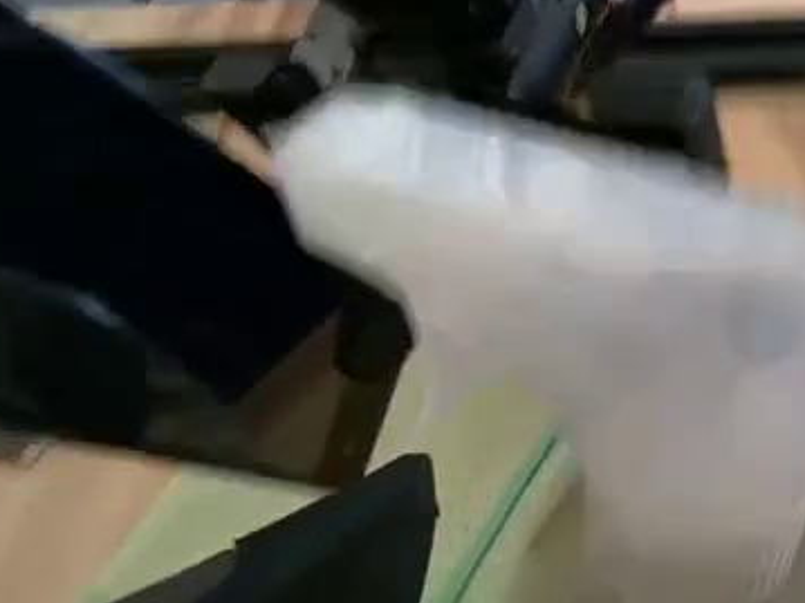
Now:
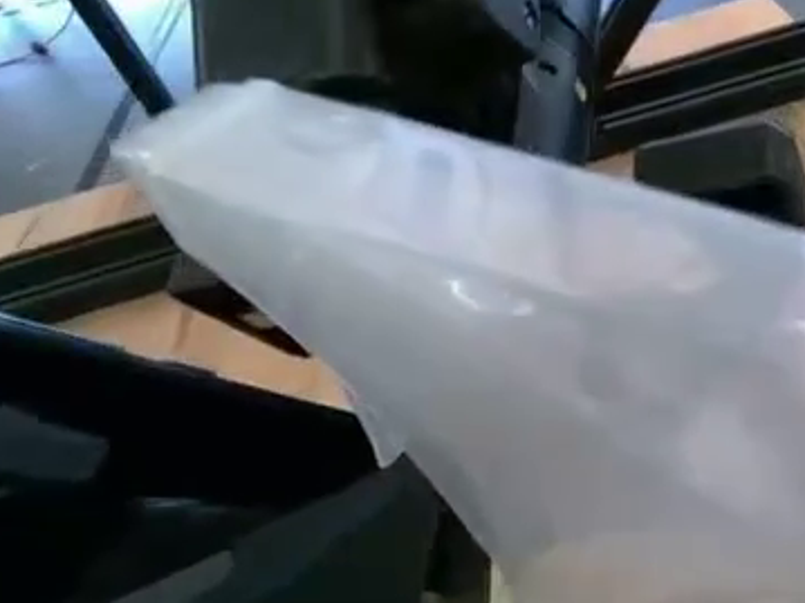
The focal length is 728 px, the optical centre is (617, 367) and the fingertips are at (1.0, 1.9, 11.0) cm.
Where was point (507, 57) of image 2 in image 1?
out of view
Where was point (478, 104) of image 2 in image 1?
[480, 5]
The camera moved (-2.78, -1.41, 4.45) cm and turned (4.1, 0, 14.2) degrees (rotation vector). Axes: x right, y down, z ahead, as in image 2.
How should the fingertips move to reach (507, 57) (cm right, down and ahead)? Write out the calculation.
In image 1: out of view, so can't triangulate
Depth by eye ≈ 17.2 cm
Right of the camera = (x - centre x) · depth / focal length = (507 - 617) · 17.2 / 728 = -2.6 cm
Down from the camera = (y - centre y) · depth / focal length = (57 - 367) · 17.2 / 728 = -7.3 cm
Offset = (right, down, depth) - fingertips = (-2.6, -7.3, 17.2) - (1.0, 1.9, 11.0) = (-3.6, -9.2, 6.2) cm
Between the fingers? no
